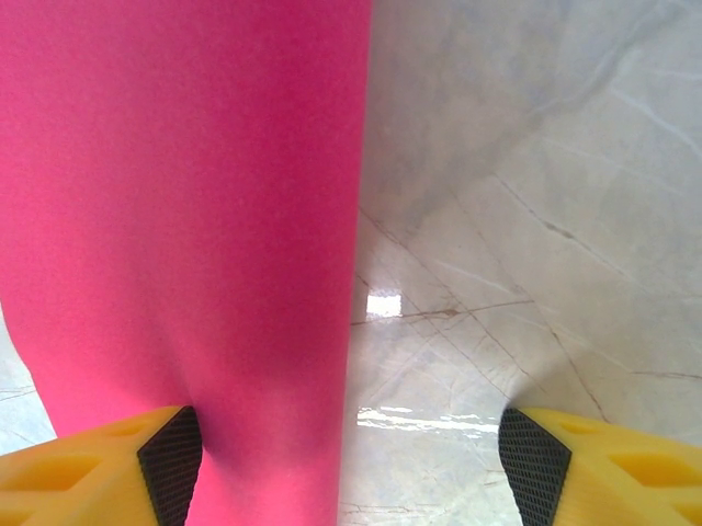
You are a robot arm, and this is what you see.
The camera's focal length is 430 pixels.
**Question:** How far across, left or right, is the paper at column 187, row 219 from the jaws in cm?
**Answer:** Left by 3.0 centimetres

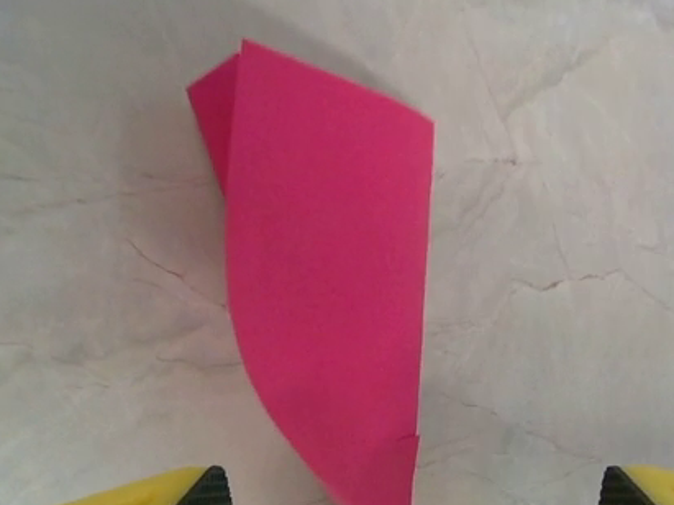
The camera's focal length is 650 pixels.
**Question:** How far across, left or right, is the paper at column 327, row 269 from the jaws in cm?
**Answer:** Left by 2.5 centimetres

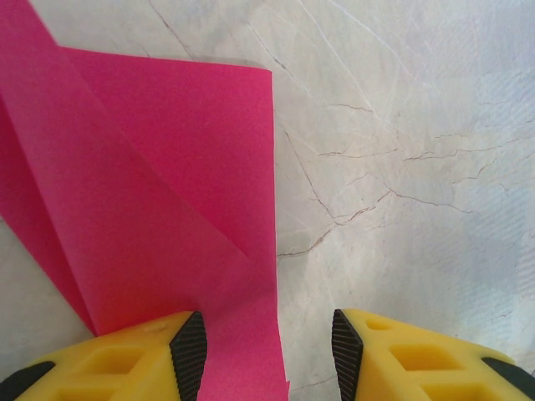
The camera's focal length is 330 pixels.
**Question:** How far across, left or right, is the paper at column 167, row 184 from the jaws in cm?
**Answer:** Left by 2.5 centimetres

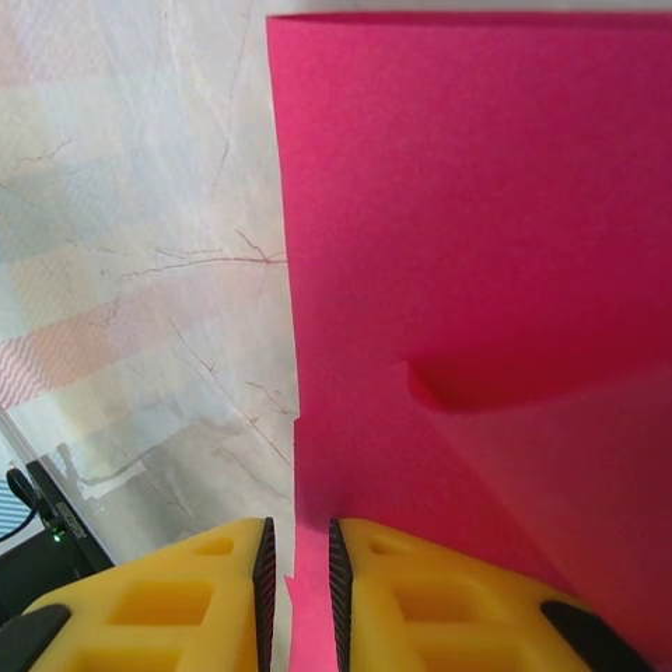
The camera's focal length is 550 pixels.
**Question:** How far across, left or right, is the sheet at column 511, row 209 from the jaws in cm?
**Answer:** Right by 1.9 centimetres

